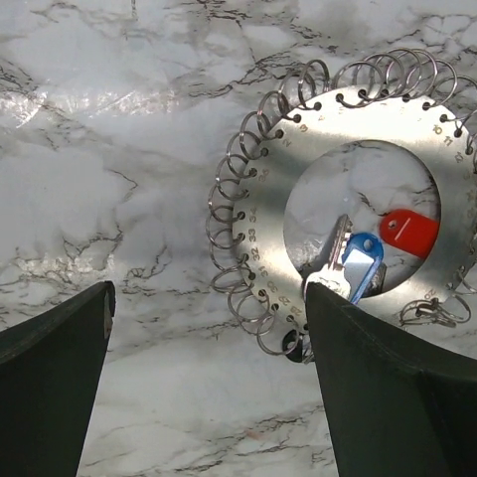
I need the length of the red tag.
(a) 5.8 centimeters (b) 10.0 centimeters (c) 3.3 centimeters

(c) 3.3 centimeters

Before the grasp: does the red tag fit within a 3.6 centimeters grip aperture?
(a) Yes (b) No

(a) Yes

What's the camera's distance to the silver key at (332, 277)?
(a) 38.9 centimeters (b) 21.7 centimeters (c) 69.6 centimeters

(b) 21.7 centimeters

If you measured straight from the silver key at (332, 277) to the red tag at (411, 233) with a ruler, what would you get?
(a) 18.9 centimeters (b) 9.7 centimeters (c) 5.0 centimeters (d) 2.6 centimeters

(c) 5.0 centimeters

